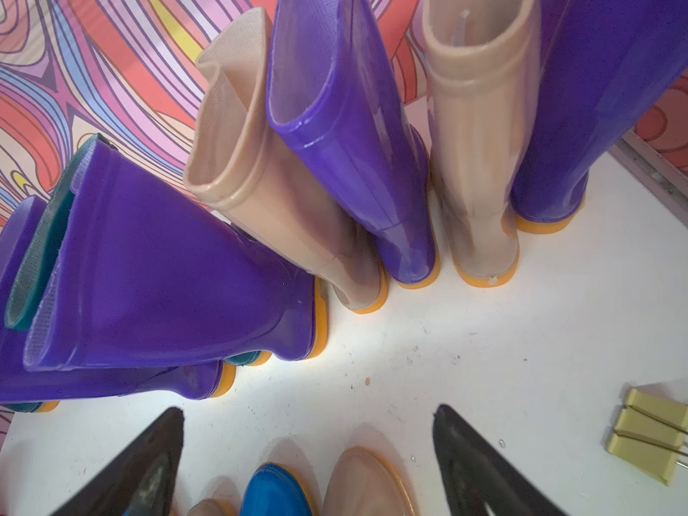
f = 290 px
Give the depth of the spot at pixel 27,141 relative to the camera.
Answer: Around 44.4cm.
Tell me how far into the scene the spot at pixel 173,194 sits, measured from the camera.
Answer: Around 20.8cm.
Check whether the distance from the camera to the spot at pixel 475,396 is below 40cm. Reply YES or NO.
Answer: YES.
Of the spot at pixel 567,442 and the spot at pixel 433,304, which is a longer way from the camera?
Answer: The spot at pixel 433,304.
